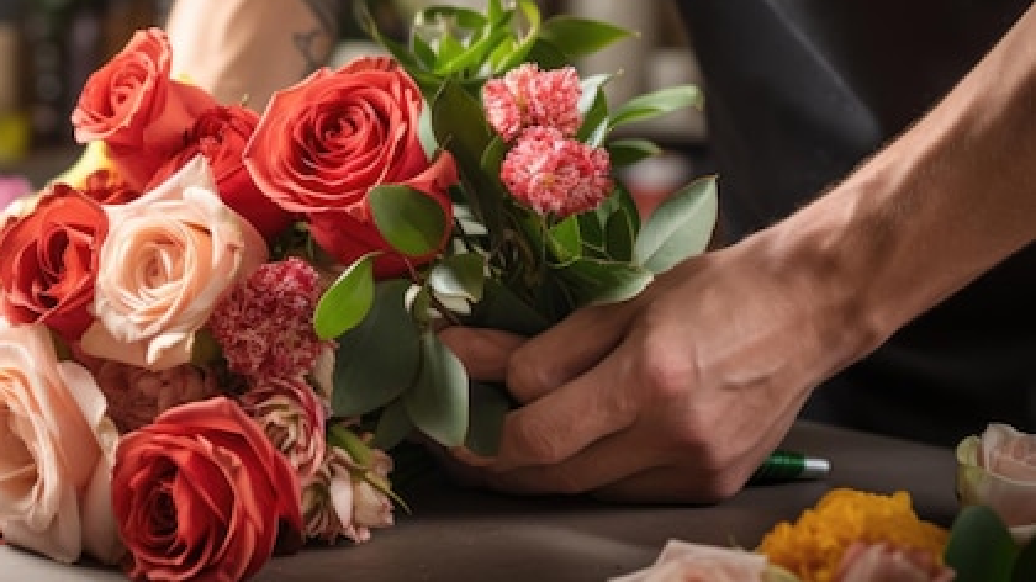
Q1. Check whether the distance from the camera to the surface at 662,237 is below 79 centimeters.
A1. no

